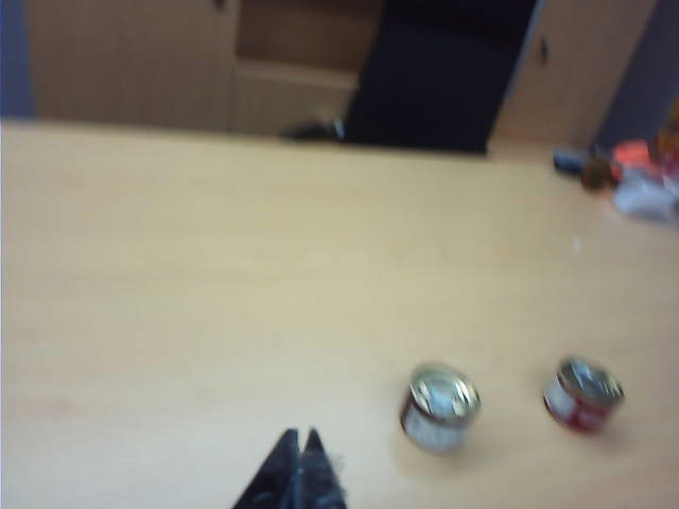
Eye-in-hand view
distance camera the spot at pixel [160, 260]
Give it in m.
Approx. 0.504 m.

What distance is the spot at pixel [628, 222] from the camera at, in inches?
Approx. 36.3 in.

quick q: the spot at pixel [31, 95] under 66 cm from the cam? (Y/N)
N.

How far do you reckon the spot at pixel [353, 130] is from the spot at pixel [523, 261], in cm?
Approx. 103.3 cm.

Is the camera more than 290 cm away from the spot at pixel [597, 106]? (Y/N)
N.

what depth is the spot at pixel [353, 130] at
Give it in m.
Approx. 1.596 m.

